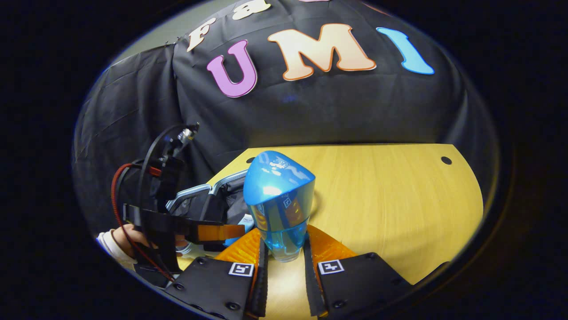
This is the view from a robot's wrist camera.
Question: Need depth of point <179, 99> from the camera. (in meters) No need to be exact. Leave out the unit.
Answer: 0.80

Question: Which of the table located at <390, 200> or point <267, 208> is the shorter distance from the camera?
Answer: point <267, 208>

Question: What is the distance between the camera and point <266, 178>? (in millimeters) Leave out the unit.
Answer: 69

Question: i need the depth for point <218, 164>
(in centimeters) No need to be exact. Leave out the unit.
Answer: 105

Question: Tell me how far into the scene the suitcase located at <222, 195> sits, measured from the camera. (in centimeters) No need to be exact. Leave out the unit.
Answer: 43

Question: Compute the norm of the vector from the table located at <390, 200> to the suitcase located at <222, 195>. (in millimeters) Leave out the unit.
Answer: 495

